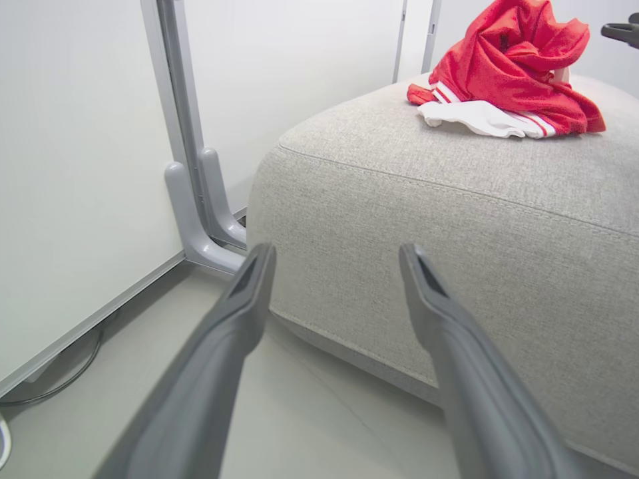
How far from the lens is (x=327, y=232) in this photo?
0.33m

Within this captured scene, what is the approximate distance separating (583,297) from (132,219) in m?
0.56

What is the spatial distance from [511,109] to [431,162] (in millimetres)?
113

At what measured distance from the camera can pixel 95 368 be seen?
51.3 centimetres

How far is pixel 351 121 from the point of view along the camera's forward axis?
36.7 cm

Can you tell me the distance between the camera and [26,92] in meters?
0.35

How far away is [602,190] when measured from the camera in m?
0.24

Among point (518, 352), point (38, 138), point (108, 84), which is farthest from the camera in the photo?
point (108, 84)

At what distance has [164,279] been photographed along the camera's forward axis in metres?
0.67

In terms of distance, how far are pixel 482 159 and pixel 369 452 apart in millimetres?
376

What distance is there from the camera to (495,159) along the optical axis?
0.28m

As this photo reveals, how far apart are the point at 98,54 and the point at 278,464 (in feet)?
1.79

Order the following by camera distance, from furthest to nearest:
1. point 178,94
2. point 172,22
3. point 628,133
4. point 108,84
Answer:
point 178,94 → point 172,22 → point 108,84 → point 628,133

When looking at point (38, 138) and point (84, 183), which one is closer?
point (38, 138)

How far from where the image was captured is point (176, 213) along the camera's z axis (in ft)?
1.90

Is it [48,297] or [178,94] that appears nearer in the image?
[48,297]

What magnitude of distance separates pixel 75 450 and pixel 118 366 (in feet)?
0.40

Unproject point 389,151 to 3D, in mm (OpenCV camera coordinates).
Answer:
(68, -86, 312)

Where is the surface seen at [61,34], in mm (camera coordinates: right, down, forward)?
(-284, -226, 359)

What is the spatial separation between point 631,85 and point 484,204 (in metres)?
1.19

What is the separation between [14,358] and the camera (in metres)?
0.41

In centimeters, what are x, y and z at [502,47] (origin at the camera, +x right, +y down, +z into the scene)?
(19.0, -20.0, 31.4)

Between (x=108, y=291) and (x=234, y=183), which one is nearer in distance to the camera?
(x=108, y=291)
